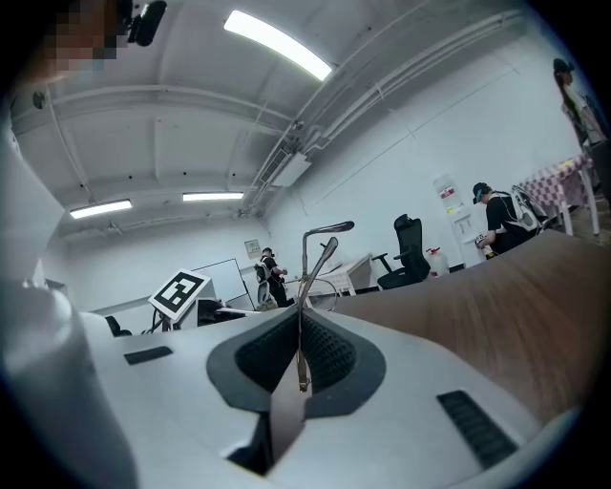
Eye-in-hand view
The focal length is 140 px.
What's the depth to point (235, 126)?
a. 1.0m
b. 1.9m
=> b
Guess how far point (370, 231) is from the lens.
a. 5.1m
b. 1.1m
c. 2.4m
=> c
What depth does the camera see point (282, 201) at?
a. 0.8m
b. 2.3m
c. 4.0m
d. 1.4m
=> c
Is it point (266, 145) or point (363, 169) that's farther from the camera?
a. point (363, 169)
b. point (266, 145)
=> b
Estimate how far from the lens point (177, 167) is.
a. 4.0m
b. 15.6m
c. 7.9m
d. 2.0m
=> d
From where this photo was taken, how far away is point (389, 131)?
a. 1.8m
b. 1.0m
=> a
